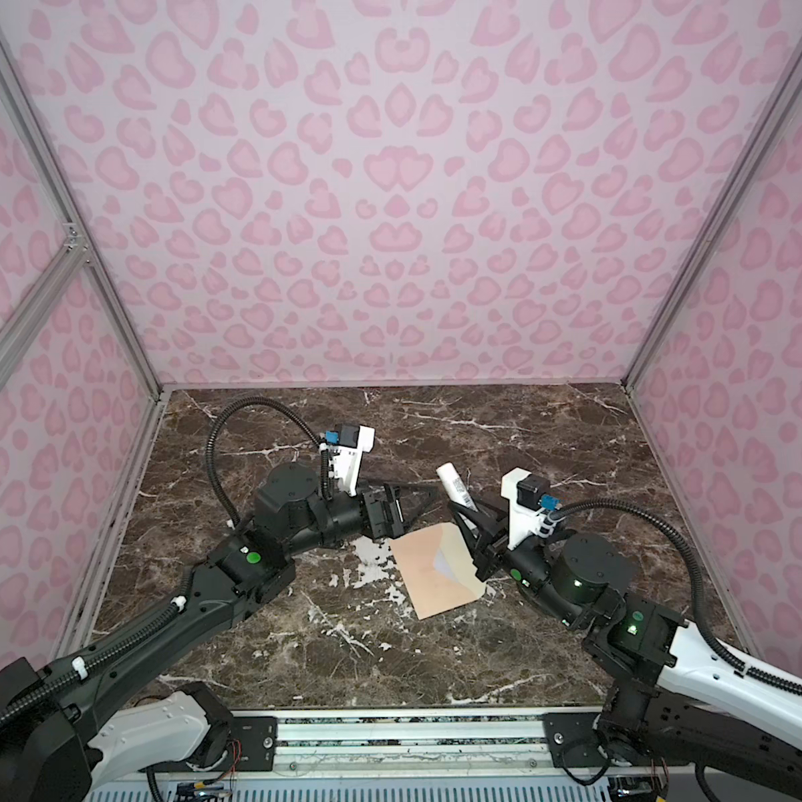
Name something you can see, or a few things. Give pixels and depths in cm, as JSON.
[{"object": "aluminium frame diagonal bar", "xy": [54, 280], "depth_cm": 85.4}]
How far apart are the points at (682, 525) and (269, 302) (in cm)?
96.2
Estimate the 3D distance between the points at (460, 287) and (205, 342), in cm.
59.7
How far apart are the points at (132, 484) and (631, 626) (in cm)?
96.9
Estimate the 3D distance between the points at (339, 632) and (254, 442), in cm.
46.6
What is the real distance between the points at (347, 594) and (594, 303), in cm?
81.0
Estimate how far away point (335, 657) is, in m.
0.831
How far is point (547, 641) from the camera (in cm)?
84.6
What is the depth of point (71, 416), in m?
0.954
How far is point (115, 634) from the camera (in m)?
0.465
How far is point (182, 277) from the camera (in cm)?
104.5
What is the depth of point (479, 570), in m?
0.618
